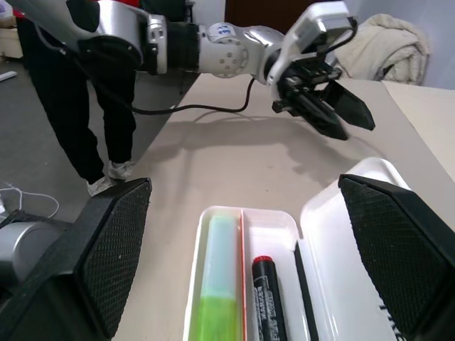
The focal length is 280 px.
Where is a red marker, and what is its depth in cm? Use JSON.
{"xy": [266, 298], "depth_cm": 21.0}
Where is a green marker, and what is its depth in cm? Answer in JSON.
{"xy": [220, 285], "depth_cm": 21.3}
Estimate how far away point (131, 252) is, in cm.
8.1
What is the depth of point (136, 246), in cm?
8.5
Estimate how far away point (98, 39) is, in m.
0.274
